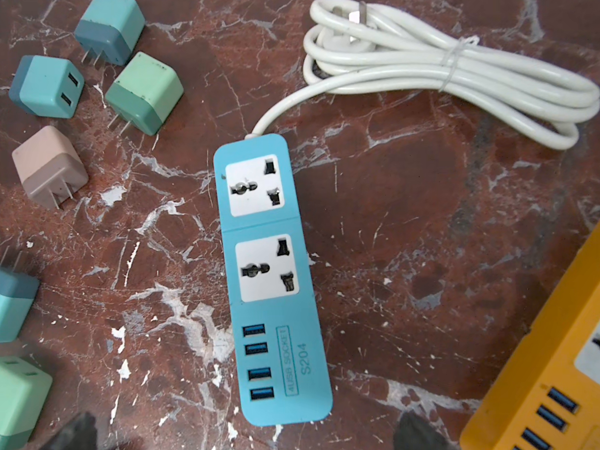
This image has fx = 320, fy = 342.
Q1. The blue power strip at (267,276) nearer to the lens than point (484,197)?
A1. Yes.

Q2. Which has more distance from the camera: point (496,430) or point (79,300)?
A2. Point (79,300).

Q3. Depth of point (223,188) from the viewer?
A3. 20.4 cm.

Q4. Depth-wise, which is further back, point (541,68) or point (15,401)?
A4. Point (541,68).

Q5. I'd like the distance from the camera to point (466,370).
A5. 20.4 cm.

